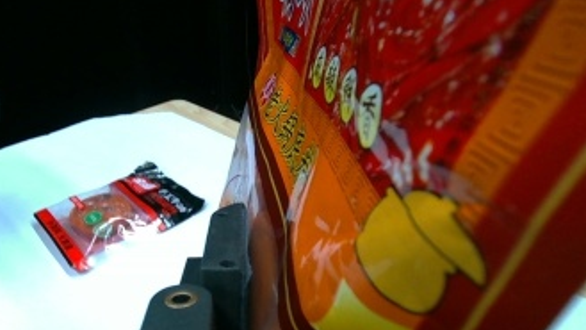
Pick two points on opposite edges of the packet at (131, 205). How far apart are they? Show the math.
Physical span ≈ 14.5 cm
Opposite edges: (56, 244), (175, 183)
Apparent span = √((175 − 56)² + (244 − 183)²) = 134 px
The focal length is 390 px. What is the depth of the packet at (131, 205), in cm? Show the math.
Distance from the camera = focal length × physical span / apparent span = 390 × 14.5 / 134 = 42.2 cm
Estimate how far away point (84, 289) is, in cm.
33.6
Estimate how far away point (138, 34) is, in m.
1.343
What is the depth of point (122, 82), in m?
1.371
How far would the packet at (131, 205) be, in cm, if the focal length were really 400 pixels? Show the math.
Distance from the camera = focal length × physical span / apparent span = 400 × 14.5 / 134 = 43.3 cm
